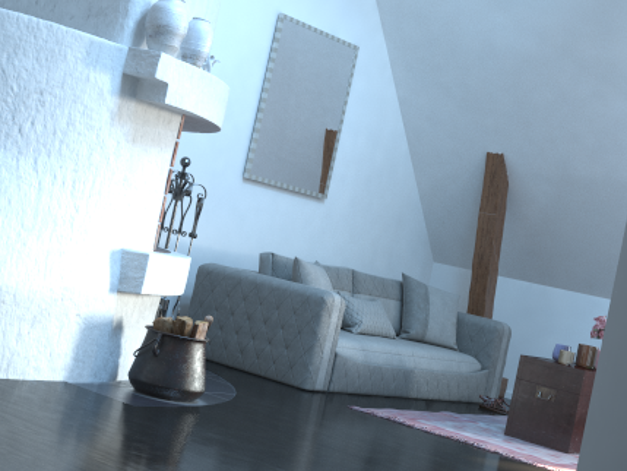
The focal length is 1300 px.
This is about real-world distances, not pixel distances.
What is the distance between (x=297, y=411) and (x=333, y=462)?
4.56ft

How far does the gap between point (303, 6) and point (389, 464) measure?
4.43 metres

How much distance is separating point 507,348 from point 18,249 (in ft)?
16.3

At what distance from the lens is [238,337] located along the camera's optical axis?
819 centimetres

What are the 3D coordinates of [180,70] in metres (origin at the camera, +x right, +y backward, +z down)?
(-0.64, -6.19, -0.79)

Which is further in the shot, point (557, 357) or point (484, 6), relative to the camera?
point (484, 6)

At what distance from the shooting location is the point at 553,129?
31.5ft

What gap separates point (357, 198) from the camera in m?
10.2

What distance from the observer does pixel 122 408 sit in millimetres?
5586

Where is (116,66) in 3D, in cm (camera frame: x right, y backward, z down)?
(-93, -605, -80)

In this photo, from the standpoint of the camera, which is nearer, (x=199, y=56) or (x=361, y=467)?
(x=361, y=467)

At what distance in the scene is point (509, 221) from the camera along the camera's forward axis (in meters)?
10.4

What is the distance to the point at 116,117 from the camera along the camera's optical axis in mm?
6106

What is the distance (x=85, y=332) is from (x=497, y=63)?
15.0 ft

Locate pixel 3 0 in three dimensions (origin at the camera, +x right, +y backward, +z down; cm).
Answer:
(-161, -662, -122)

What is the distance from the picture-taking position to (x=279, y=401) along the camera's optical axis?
23.2ft

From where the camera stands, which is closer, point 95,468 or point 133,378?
point 95,468

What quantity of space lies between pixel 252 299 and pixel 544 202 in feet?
9.63

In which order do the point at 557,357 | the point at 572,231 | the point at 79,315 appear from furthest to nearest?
the point at 572,231 > the point at 557,357 > the point at 79,315

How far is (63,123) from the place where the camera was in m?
5.89

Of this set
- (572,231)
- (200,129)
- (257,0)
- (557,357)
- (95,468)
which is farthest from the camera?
(572,231)

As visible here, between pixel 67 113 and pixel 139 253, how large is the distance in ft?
2.61

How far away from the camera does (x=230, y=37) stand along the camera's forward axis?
8.70 meters
